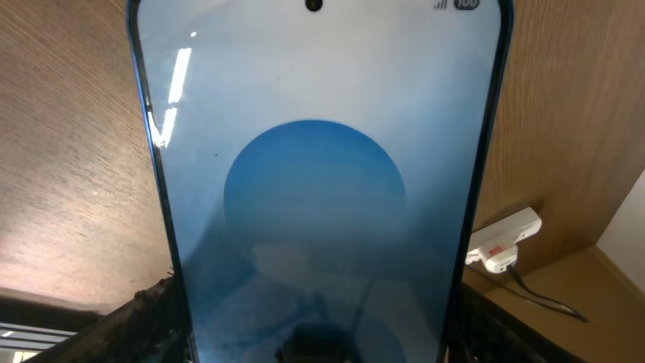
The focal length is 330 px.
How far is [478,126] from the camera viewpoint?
0.223 feet

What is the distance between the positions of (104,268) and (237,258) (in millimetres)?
312

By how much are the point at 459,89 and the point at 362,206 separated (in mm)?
32

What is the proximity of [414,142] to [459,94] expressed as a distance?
0.042 feet

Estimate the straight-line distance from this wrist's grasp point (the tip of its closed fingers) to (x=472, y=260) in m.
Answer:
0.491

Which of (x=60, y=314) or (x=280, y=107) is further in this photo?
(x=60, y=314)

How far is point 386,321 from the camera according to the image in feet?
0.292

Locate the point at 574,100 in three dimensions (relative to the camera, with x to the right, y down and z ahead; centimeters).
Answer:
(25.9, -8.4, 33.2)

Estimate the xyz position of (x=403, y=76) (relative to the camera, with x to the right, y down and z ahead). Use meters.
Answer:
(0.016, -0.020, 0.063)

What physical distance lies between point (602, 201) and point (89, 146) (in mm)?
738

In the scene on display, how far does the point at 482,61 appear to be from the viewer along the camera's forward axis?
0.062 m

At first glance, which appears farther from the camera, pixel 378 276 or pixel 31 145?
pixel 31 145

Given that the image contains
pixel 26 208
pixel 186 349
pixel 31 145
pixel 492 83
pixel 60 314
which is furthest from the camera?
pixel 60 314

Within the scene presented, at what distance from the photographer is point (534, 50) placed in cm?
26.7

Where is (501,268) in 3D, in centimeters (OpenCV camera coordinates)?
(27.0, 13.1, 49.1)

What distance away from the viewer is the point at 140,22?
6.1cm

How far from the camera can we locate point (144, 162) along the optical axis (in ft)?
0.789

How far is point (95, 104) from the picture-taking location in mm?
198

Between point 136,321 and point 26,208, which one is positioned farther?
point 26,208

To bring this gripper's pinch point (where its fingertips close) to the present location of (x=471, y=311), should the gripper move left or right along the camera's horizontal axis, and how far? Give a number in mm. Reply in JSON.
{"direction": "right", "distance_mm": 38}

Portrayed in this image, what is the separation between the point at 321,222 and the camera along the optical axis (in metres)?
0.077

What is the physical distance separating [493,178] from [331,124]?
396 mm

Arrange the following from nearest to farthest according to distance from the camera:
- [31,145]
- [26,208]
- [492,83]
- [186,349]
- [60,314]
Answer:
[492,83], [186,349], [31,145], [26,208], [60,314]

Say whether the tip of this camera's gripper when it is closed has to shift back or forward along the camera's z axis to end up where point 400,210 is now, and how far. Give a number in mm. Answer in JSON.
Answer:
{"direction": "back", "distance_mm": 20}

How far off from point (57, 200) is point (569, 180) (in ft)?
1.969

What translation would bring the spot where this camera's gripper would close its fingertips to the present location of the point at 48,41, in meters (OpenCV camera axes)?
(-0.141, -0.106, 0.073)

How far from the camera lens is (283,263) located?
0.082 metres
